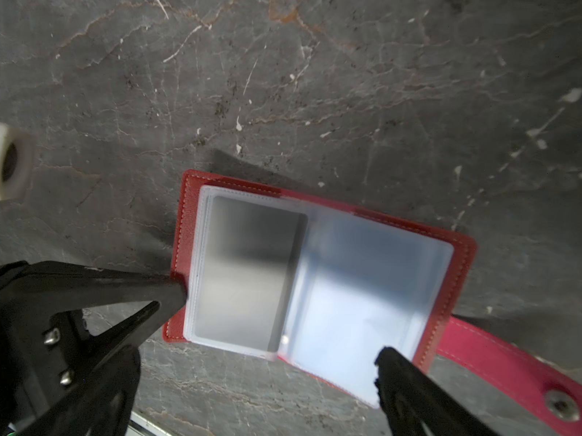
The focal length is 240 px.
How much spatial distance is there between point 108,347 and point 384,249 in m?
0.16

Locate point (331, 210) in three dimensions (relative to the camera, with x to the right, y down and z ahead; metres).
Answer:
(0.021, -0.004, 0.135)

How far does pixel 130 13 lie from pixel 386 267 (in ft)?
0.71

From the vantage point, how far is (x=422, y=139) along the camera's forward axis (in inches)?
5.24

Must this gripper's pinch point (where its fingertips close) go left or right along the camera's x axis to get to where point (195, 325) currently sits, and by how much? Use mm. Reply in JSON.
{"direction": "left", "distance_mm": 48}

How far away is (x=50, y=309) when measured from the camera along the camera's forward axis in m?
0.10

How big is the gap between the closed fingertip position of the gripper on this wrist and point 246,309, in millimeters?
55

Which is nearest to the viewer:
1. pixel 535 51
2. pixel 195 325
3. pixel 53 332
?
pixel 53 332

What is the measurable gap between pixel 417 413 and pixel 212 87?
171 mm

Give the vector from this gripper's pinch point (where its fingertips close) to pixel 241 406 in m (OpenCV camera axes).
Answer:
(-0.024, 0.082, 0.086)

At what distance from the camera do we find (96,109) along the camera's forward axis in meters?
0.17

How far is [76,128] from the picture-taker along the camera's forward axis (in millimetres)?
171

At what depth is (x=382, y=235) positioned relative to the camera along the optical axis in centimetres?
13.3

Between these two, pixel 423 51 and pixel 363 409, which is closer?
pixel 423 51

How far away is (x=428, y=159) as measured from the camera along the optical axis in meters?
0.13

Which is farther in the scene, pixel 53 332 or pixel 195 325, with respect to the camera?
pixel 195 325

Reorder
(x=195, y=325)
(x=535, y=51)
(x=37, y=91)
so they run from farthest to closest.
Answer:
(x=37, y=91), (x=195, y=325), (x=535, y=51)

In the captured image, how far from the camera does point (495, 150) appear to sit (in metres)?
0.13

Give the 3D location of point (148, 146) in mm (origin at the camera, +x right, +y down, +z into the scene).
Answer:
(-102, -48, 162)

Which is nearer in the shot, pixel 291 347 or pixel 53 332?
pixel 53 332

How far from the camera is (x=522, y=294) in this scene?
0.14 metres

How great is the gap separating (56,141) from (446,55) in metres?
0.27

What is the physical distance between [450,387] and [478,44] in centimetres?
16.5

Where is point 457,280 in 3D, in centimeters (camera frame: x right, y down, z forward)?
(8.2, 2.9, 13.4)

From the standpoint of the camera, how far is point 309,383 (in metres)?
0.17

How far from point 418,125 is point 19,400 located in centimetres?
22.1

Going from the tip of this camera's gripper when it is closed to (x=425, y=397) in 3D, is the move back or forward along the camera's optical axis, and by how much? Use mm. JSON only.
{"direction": "back", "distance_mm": 20}
